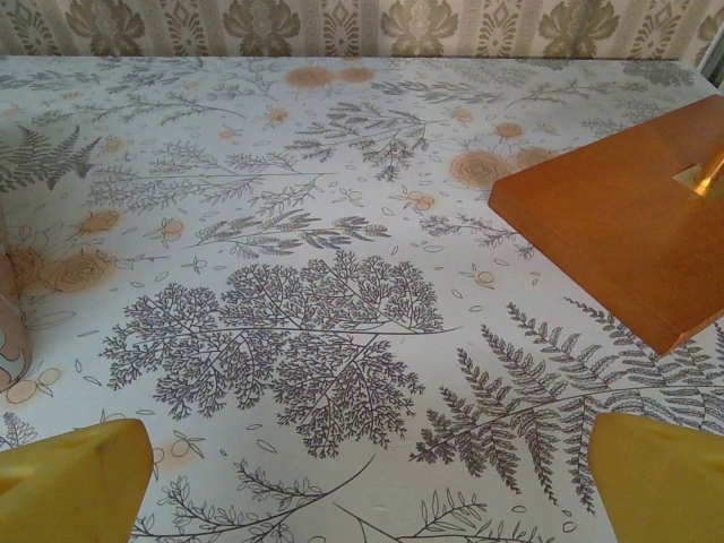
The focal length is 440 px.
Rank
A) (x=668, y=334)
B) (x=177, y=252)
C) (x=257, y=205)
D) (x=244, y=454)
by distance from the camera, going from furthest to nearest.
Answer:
(x=257, y=205), (x=177, y=252), (x=668, y=334), (x=244, y=454)

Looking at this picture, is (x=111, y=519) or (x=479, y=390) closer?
(x=111, y=519)

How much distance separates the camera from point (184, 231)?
0.819 ft

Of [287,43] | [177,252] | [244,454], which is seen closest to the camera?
[244,454]

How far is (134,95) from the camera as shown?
1.165 ft

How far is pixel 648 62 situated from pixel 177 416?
0.470 meters

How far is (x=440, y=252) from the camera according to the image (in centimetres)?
23.8

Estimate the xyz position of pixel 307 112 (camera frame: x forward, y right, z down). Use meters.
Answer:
(0.336, -0.044, -0.121)

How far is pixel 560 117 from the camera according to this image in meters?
0.333

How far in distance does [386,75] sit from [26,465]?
1.226ft

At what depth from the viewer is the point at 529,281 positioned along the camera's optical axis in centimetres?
22.5

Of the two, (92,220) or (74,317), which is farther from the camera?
(92,220)

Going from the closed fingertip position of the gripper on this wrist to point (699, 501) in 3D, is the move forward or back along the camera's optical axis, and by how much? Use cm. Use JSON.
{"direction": "back", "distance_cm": 2.8}

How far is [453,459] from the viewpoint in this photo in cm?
16.6

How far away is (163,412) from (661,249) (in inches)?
9.51

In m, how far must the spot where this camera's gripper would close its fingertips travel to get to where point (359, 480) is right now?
0.080

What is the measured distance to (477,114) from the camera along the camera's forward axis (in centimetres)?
33.4

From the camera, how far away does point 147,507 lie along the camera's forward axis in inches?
6.11

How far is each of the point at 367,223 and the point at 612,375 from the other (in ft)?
0.471

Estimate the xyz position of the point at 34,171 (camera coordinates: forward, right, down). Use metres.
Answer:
(0.287, -0.218, -0.066)

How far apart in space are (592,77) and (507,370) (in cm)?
31.2

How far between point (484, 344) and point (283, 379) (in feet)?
0.298

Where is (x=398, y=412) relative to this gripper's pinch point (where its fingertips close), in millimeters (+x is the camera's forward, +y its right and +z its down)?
(86, 12, 22)

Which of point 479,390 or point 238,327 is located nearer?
point 479,390

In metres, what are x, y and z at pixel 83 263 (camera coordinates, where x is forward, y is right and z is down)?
(0.234, -0.151, -0.004)

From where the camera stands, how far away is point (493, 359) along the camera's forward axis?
0.641 feet

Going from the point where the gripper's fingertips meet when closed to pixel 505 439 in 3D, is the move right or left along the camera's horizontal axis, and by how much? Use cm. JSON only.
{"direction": "right", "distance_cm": 5.3}
